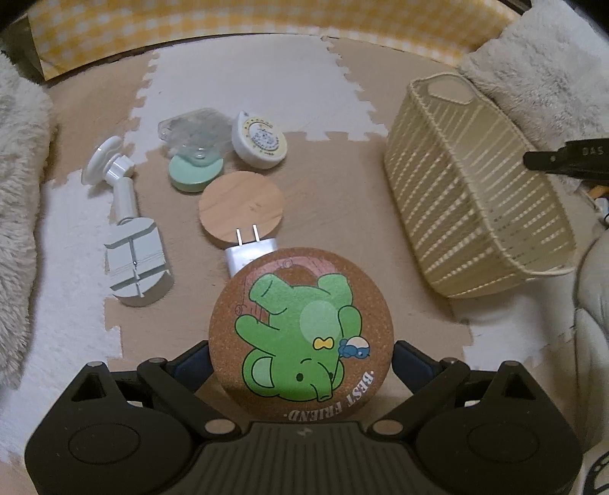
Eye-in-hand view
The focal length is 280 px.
[request] Tell me how far into the scene the point at column 471, row 394 sits, measured from the camera.
[reply] 8.1 cm
[request] What is the depth value of the point at column 316, row 239?
[reply] 22.9 cm
[request] Distance from the point at column 247, row 182 to the point at column 471, row 394?
[reply] 20.9 cm
